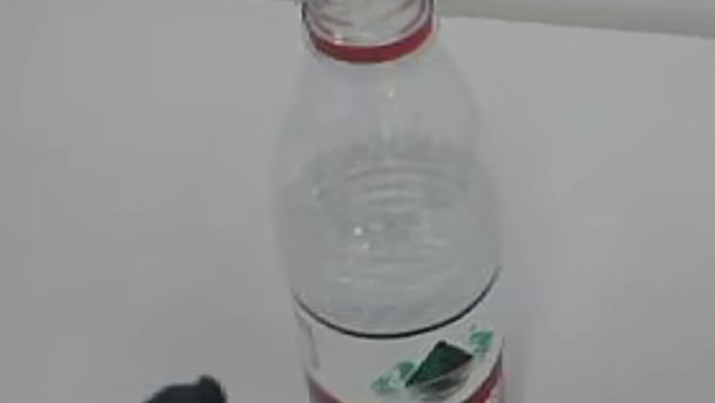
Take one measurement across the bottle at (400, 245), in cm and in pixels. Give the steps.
True span: about 5.8 cm
Edge pixels: (282, 254), (497, 238)
Apparent span = sqrt((497 - 282)^2 + (254 - 238)^2) = 216 px
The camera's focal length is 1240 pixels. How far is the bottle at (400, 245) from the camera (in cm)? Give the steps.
Depth = focal length * true span / apparent span = 1240 * 5.8 / 216 = 33.3 cm
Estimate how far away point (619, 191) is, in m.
0.547
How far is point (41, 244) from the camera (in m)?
0.521
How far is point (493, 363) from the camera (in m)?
0.374
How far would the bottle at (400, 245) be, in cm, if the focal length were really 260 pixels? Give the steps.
Depth = focal length * true span / apparent span = 260 * 5.8 / 216 = 7.0 cm
